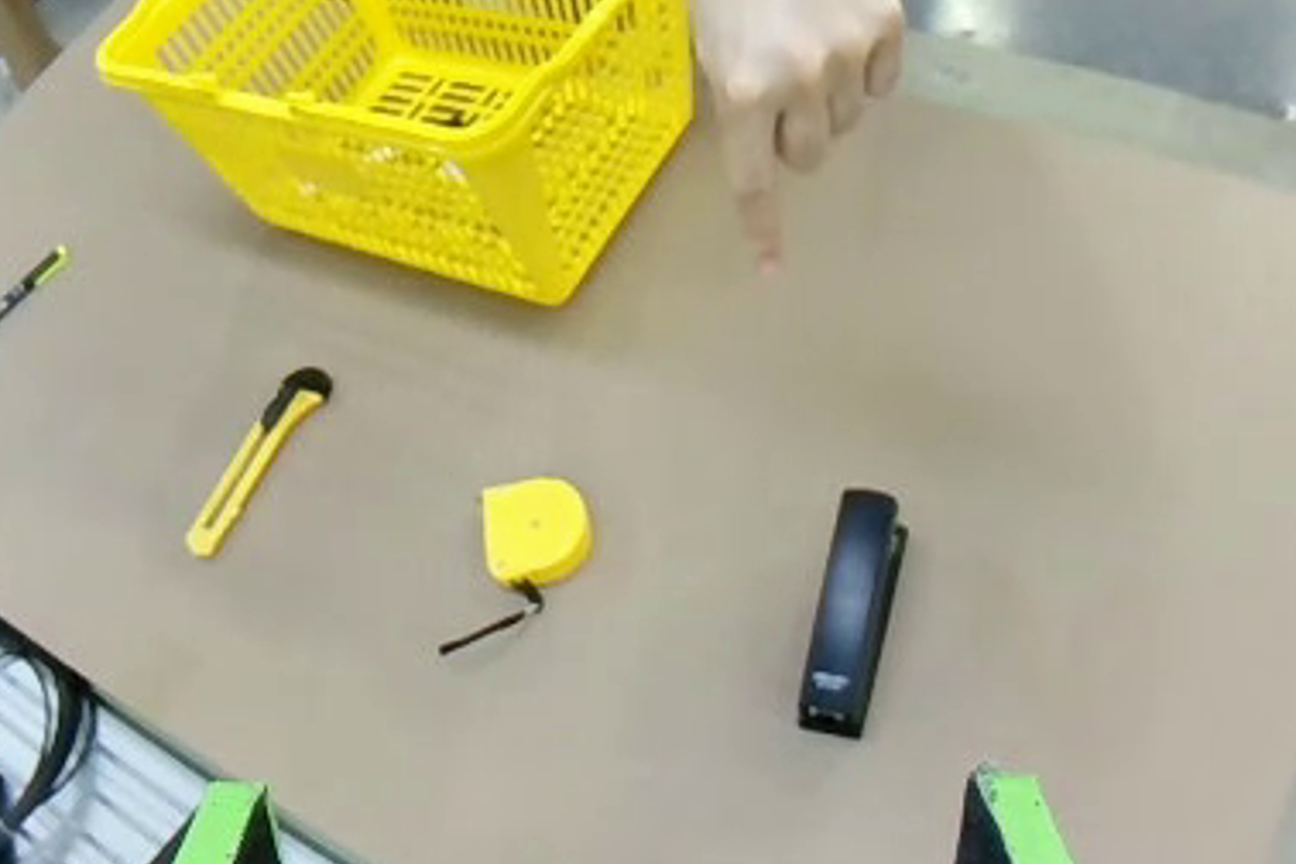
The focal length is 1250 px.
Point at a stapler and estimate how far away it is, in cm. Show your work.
Location: (855, 612)
Edge pixels: (826, 731), (880, 490)
Size in pixels = sqrt((880 - 826)^2 + (731 - 490)^2) = 247 px
Real size ≈ 12.0 cm
Depth = focal length * real size / size in pixels = 1250 * 12.0 / 247 = 60.7 cm
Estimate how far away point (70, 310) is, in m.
0.919
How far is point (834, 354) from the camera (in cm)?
71.9
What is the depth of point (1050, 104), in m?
2.027
